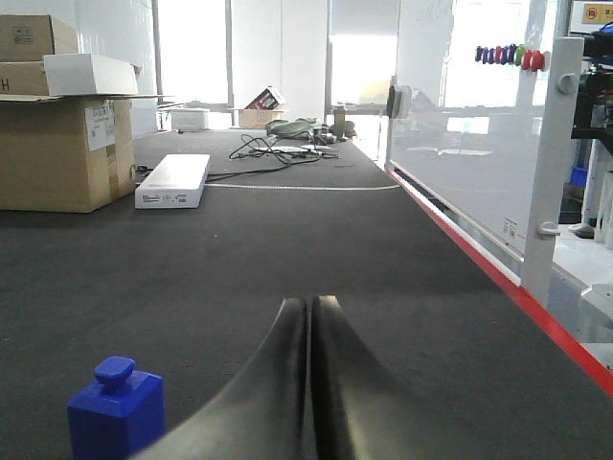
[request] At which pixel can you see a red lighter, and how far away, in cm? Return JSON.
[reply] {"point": null, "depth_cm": null}
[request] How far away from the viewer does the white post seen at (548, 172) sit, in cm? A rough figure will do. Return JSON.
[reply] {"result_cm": 63}
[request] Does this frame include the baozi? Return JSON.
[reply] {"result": false}
